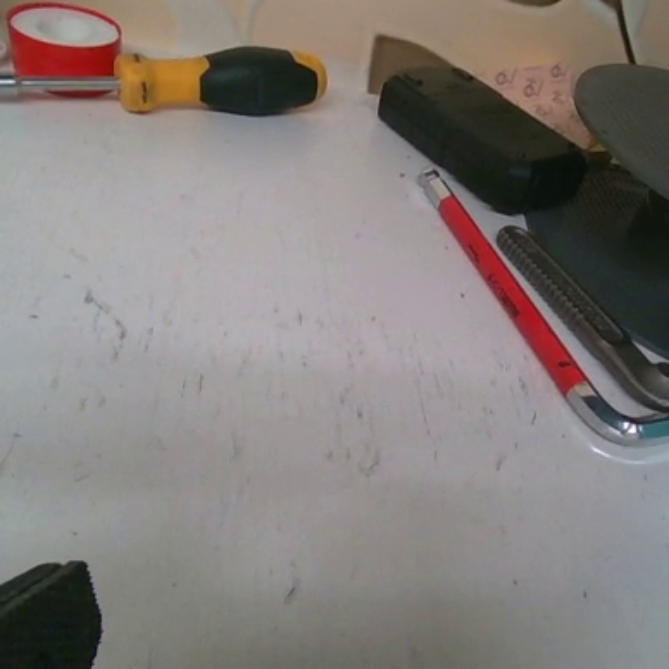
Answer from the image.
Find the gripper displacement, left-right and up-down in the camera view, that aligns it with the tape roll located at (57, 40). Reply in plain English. For a straight-on approach to the tape roll located at (57, 40), shift the end effector 172 millimeters to the left and 65 millimeters up.
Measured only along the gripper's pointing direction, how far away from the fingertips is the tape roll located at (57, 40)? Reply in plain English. In the gripper's forward direction, the gap from the tips to the tape roll located at (57, 40) measures 281 millimeters.
